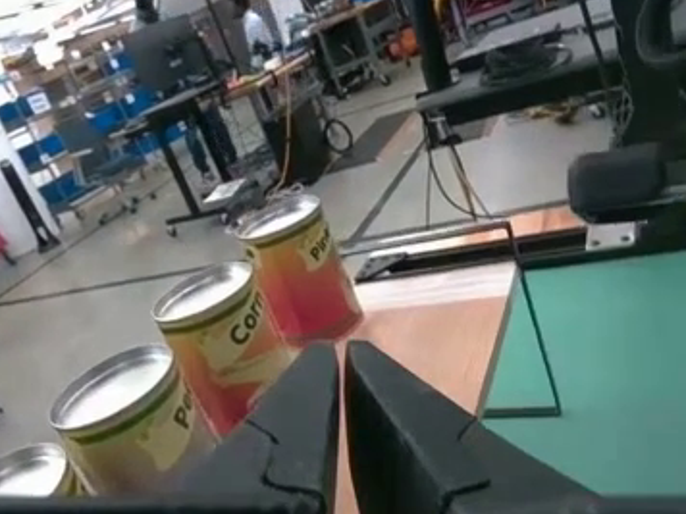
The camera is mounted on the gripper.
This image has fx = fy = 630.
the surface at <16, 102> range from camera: 210.3 in.
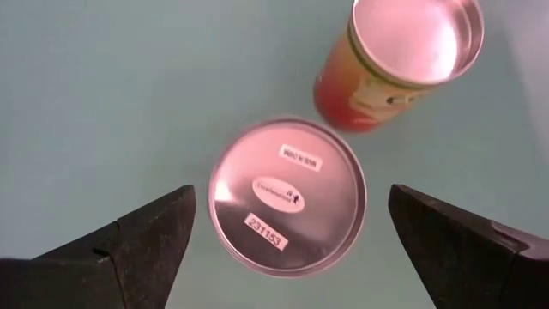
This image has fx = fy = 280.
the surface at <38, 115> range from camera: 8.3 in.
